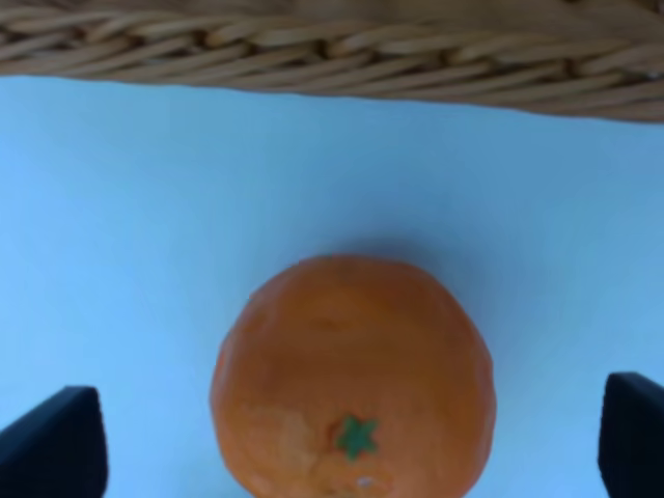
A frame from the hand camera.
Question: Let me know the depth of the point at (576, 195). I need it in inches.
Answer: 7.7 in

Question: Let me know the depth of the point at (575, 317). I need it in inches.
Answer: 7.8 in

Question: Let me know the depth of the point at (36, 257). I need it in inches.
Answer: 7.9 in

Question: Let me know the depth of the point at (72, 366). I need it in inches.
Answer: 8.0 in

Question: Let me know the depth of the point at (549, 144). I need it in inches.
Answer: 7.7 in

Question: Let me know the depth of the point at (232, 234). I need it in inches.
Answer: 7.8 in

